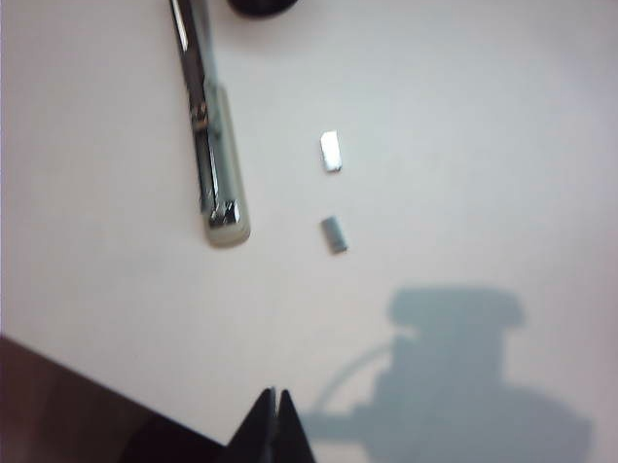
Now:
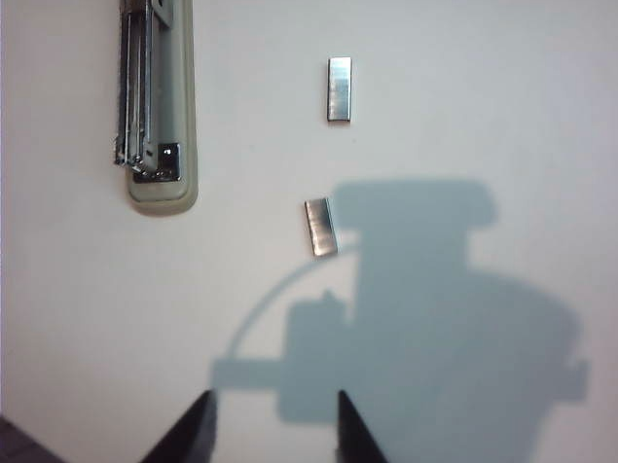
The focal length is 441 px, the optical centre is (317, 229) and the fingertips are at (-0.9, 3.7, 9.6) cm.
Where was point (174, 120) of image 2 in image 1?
[231, 187]
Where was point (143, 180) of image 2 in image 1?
[215, 226]
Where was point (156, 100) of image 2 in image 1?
[219, 177]
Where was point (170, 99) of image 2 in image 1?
[227, 176]
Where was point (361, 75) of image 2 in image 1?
[344, 140]
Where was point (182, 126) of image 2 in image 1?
[236, 190]
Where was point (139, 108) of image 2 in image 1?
[211, 182]
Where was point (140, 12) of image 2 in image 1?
[203, 129]
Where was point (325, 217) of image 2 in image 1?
[335, 228]
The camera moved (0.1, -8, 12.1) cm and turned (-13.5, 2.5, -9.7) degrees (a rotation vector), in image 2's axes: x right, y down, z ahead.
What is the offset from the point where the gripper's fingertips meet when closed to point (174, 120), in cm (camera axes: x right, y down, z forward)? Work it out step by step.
Match in image 1: (231, 187)
Lens distortion: small
Without the rotation = (231, 187) rotated by (13.5, -2.5, 9.7) degrees = (223, 60)
Shift in y = 60 - 120 = -60 px
Pixels from centre = 60 - 229 = -169 px
Depth = (focal length × move down - pixels from centre × move ahead) / shift = (441 × (-8) - (-169) × 12.1) / (-60) = (-3528 - (-2044.9)) / (-60) = -1483.1 / (-60) = 24.7 cm
Right of the camera = (x - centre x) × depth / focal length = (174 - 317) × 24.7 / 441 = -8.0 cm
Down from the camera = (y - centre y) × depth / focal length = (120 - 229) × 24.7 / 441 = -6.1 cm
From the fingertips = (right, down, depth) - fingertips = (-8.0, -6.1, 24.7) - (-0.9, 3.7, 9.6) = (-7.1, -9.8, 15.1) cm
Between the fingers? no
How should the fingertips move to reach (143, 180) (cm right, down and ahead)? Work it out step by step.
Match in image 1: (215, 226)
Lens distortion: small
Without the rotation = (215, 226) rotated by (13.5, -2.5, 9.7) degrees = (202, 100)
Shift in y = 100 - 180 = -80 px
Pixels from centre = 100 - 229 = -129 px
Depth = (focal length × move down - pixels from centre × move ahead) / shift = (441 × (-8) - (-129) × 12.1) / (-80) = (-3528 - (-1560.9)) / (-80) = -1967.1 / (-80) = 24.6 cm
Right of the camera = (x - centre x) × depth / focal length = (143 - 317) × 24.6 / 441 = -9.7 cm
Down from the camera = (y - centre y) × depth / focal length = (180 - 229) × 24.6 / 441 = -2.7 cm
From the fingertips = (right, down, depth) - fingertips = (-9.7, -2.7, 24.6) - (-0.9, 3.7, 9.6) = (-8.8, -6.4, 15.0) cm
Between the fingers? no
